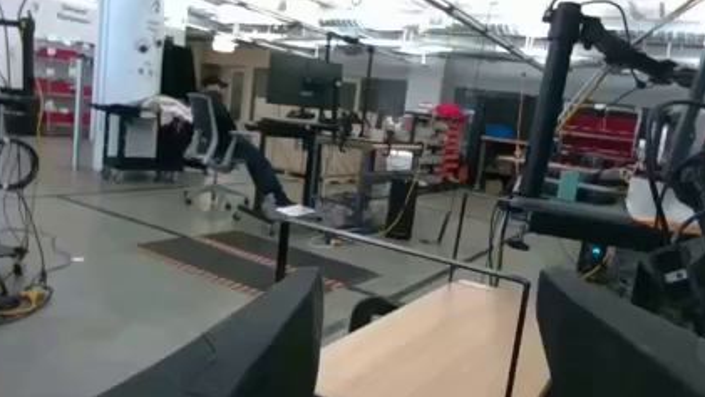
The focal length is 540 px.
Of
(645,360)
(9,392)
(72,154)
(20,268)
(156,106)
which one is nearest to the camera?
(645,360)

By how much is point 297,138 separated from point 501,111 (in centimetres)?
170.5

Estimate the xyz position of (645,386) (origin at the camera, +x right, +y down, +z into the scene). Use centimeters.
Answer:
(3.8, 2.4, 6.8)

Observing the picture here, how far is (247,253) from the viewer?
9.545 feet

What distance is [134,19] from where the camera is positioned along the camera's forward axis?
4.01 meters

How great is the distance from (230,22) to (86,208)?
2.28m

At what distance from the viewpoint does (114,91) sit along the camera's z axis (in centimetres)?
397.0

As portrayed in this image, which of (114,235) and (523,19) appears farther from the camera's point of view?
(523,19)

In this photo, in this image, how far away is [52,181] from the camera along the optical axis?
12.461 feet

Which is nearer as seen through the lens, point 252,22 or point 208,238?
point 208,238

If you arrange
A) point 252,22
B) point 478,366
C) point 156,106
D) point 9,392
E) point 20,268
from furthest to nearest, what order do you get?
point 252,22
point 156,106
point 20,268
point 9,392
point 478,366

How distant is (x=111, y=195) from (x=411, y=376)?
357.8 cm

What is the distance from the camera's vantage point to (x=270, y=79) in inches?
164.03

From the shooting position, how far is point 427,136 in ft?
14.40

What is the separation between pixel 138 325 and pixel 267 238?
3.623 feet

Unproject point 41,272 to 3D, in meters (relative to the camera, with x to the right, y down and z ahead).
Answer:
(-1.382, 0.328, 2.479)

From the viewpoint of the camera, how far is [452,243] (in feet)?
10.83

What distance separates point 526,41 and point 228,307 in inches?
137.87

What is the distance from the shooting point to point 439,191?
14.228 feet

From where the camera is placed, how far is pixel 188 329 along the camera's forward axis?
2142 mm

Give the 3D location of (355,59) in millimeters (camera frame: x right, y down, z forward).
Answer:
(36, -1229, 4799)

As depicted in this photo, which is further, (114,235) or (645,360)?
(114,235)

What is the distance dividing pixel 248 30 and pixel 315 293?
510.5cm
